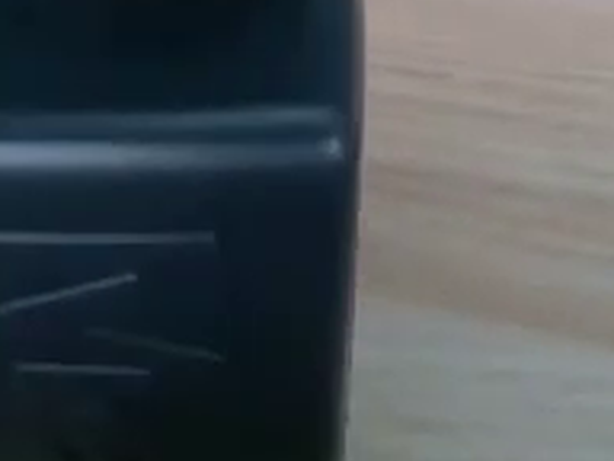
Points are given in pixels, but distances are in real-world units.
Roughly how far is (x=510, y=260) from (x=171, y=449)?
122mm

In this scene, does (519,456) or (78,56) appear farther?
(519,456)

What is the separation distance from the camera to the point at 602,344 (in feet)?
0.62

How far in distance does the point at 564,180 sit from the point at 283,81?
0.503 feet

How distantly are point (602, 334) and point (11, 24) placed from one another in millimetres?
140

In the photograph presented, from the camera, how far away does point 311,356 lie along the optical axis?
8.2 centimetres

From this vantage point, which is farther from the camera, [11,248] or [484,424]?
[484,424]

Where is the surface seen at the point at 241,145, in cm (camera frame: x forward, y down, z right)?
(6.9, -0.5, -0.4)

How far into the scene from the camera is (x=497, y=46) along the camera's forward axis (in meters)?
0.24

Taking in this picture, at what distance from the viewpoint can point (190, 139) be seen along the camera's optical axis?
6.8cm

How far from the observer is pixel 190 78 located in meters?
0.07

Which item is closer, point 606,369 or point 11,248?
point 11,248

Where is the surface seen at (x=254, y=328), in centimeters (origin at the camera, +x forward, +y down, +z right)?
(7.9, 0.7, -0.4)

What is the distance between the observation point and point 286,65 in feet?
0.23

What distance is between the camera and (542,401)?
18.1 cm

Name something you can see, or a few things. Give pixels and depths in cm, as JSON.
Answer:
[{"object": "dark bottle", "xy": [103, 286], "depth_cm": 7.6}]

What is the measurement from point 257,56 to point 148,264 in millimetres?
17

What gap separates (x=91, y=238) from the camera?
0.237ft
